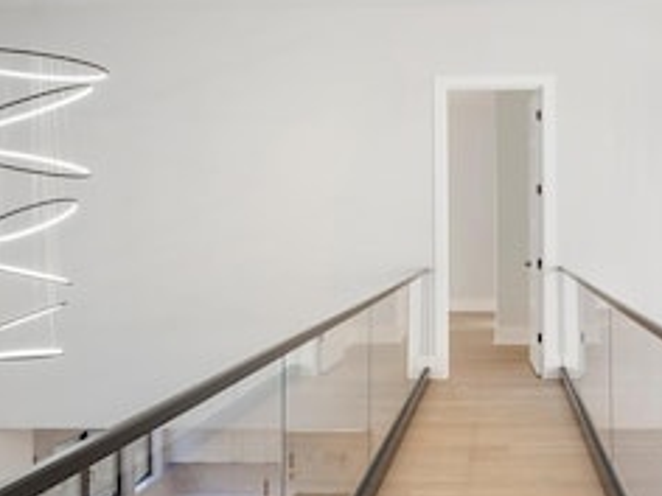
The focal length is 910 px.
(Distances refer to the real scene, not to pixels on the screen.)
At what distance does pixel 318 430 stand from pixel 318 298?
432 cm

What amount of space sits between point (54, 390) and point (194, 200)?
2108 mm

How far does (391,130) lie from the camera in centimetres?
800

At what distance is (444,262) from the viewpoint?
792 centimetres

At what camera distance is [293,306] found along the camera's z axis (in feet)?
26.7

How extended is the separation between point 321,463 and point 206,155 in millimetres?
4929

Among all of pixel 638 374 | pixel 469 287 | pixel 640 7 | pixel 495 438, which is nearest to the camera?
pixel 638 374

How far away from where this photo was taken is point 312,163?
26.7ft

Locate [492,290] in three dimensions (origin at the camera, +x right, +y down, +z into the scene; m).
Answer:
(2.27, 0.59, 12.41)

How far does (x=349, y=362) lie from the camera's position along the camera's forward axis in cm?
453

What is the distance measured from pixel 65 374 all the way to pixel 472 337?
445 cm

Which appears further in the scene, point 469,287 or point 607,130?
point 469,287

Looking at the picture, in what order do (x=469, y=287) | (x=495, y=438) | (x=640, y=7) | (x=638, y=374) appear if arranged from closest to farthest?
(x=638, y=374)
(x=495, y=438)
(x=640, y=7)
(x=469, y=287)

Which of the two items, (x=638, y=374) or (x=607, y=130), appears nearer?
(x=638, y=374)

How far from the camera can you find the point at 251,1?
7951mm

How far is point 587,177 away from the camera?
7.68m

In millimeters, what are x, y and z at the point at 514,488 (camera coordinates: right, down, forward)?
(1031, 1343, 4934)

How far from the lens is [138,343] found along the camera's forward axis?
841 centimetres

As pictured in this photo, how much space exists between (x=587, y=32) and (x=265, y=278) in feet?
11.7

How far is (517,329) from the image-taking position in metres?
10.3

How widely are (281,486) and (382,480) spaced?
6.85 ft

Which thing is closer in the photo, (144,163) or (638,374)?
(638,374)

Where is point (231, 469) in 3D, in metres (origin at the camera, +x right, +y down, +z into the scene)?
(-0.29, 0.70, 2.95)
